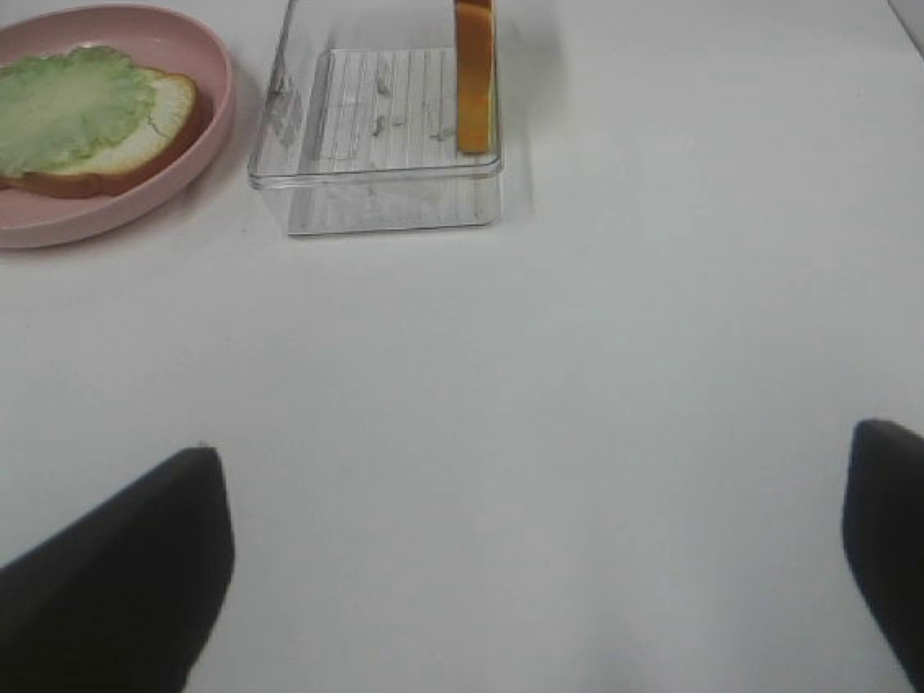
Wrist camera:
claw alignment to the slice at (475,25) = Left: 1.8 cm / up: 4.4 cm.
